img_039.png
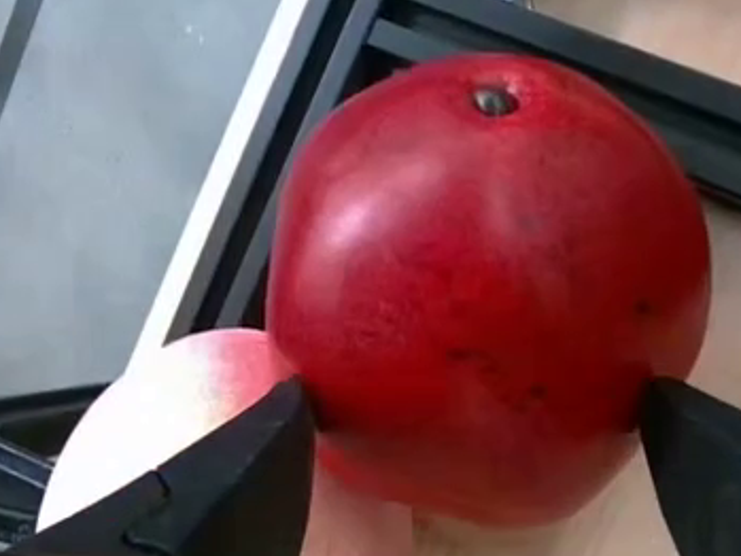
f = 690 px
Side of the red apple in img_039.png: right.
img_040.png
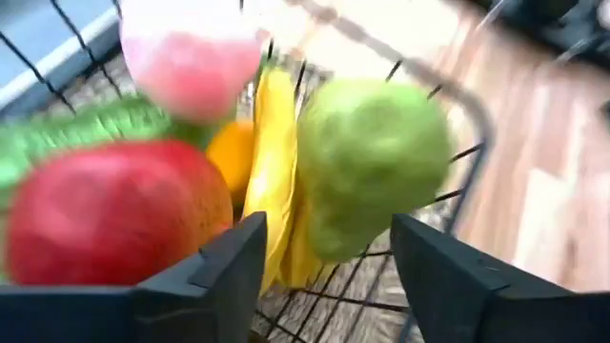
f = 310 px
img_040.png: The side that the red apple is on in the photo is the left.
